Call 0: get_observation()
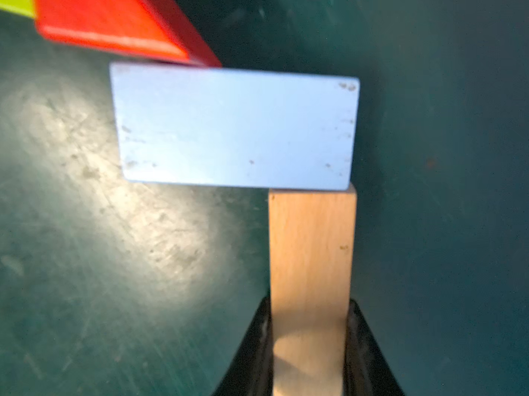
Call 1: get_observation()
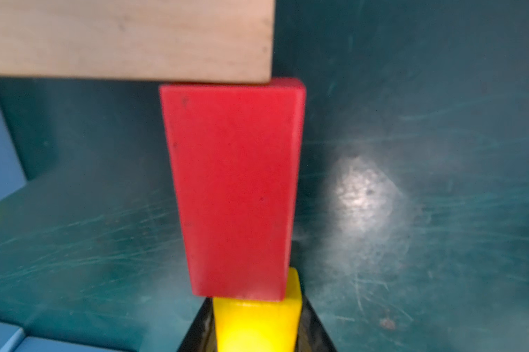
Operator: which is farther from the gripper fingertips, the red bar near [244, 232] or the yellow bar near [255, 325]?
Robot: red bar
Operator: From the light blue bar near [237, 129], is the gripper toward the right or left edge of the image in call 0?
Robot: right
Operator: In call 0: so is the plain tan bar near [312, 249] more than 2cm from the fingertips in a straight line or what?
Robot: Yep
